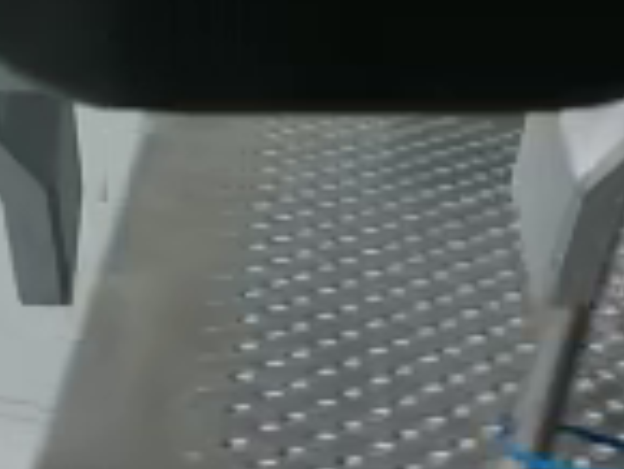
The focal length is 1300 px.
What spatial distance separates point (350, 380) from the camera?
492 mm

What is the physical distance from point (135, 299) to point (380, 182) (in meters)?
0.174

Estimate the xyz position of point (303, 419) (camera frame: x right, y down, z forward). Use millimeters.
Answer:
(-3, 66, 465)

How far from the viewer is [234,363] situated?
488mm

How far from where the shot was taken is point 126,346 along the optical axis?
488 millimetres

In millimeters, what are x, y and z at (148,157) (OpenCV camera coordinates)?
(-79, -38, 630)

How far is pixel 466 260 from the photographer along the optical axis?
593 mm

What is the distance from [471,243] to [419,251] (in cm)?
3.0

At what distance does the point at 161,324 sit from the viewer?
504mm

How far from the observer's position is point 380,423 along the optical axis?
0.471 meters

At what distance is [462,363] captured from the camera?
0.517 metres

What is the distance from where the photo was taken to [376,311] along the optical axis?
0.539 m

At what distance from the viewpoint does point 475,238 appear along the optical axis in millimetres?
611

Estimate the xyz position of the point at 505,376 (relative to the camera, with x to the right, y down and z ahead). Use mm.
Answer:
(74, 55, 514)
